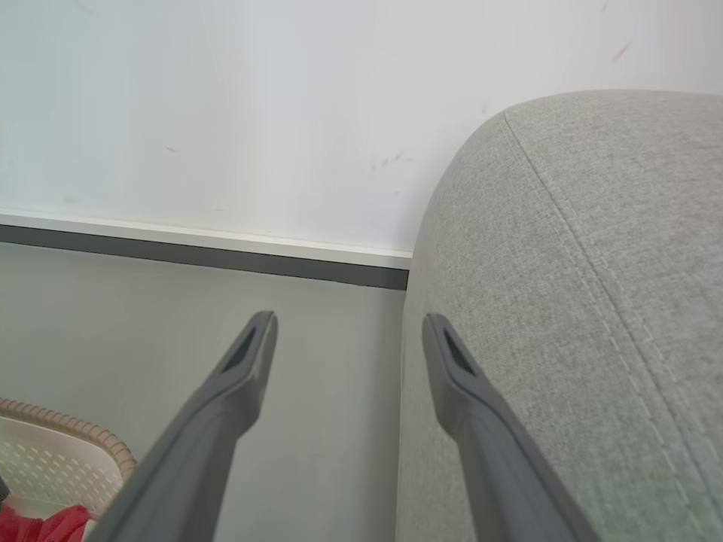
From the look of it, pixel <527, 86> is 16.1 inches from the camera.
Of pixel <493, 23> and pixel <525, 476>, the more remote from the camera is pixel <493, 23>.
Looking through the camera, pixel <465, 211> is about 8.9 inches away.
Measured in 3D, the distance from pixel <493, 23> to pixel <465, 211> is 10.6 inches.
The depth of pixel <389, 71> is 16.4 inches.
The direct distance between pixel <258, 349> and pixel <114, 275> works out to 23.9 inches.
